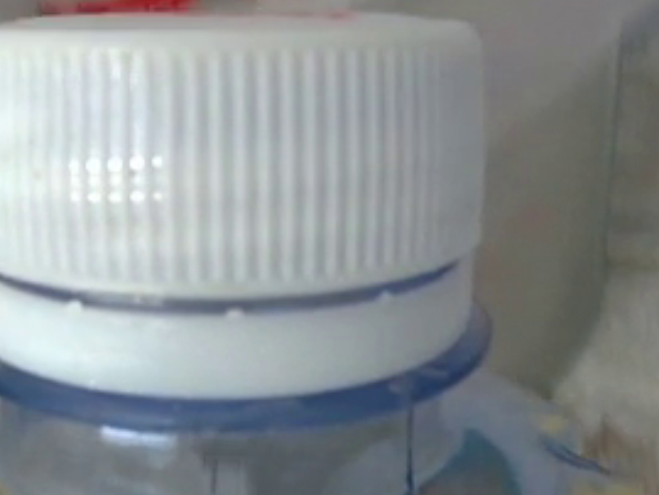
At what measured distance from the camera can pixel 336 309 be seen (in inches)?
3.37

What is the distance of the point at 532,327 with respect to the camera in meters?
0.375

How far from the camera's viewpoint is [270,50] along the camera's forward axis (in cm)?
7.9

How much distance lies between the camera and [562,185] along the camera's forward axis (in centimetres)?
32.5

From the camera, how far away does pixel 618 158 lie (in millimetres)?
477

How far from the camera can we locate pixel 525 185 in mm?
302

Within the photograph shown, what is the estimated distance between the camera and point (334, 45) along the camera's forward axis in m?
0.080

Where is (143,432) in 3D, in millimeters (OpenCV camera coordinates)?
(-16, 16, 83)

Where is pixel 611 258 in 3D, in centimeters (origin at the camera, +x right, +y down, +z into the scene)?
(12.5, 0.4, 45.0)

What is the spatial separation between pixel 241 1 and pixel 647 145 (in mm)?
214

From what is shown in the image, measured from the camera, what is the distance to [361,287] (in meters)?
0.086

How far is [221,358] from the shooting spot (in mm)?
83

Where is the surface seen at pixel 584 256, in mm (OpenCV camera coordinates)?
(96, 2, 382)
